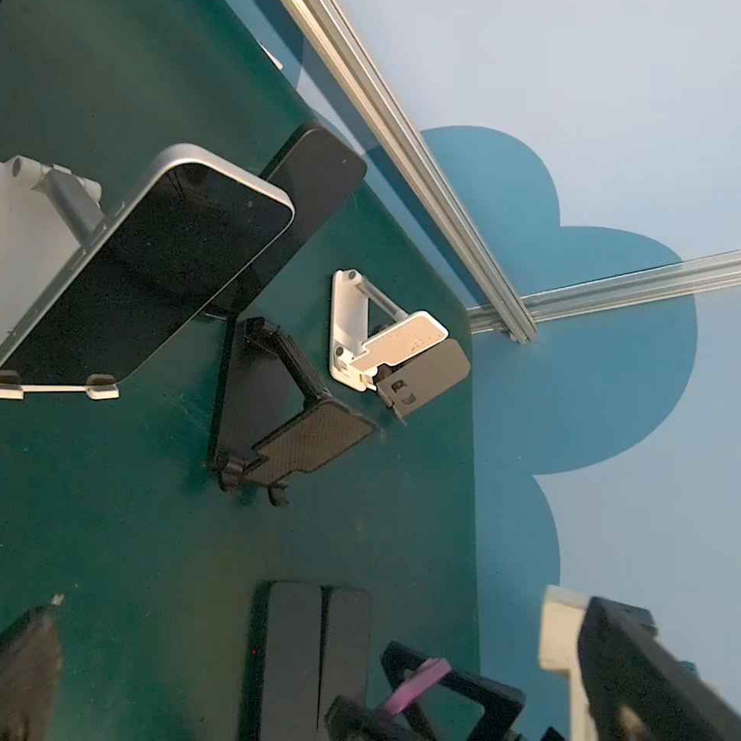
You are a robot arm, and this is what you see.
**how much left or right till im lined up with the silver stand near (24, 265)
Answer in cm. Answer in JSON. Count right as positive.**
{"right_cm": -14.7}

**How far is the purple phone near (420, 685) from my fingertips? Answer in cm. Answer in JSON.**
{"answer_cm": 21.8}

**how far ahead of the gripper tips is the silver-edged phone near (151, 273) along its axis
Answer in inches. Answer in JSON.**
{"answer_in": 5.6}

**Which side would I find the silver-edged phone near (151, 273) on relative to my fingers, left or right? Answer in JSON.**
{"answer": "left"}

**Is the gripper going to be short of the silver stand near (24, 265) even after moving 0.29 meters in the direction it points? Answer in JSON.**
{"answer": false}

